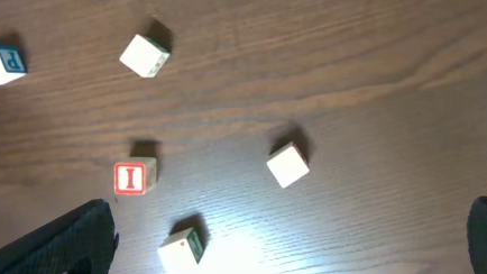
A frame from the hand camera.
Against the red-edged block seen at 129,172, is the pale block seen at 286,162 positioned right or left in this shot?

right

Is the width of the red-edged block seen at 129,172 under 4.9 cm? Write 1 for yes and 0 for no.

1

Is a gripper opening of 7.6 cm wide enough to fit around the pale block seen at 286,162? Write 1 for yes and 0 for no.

1

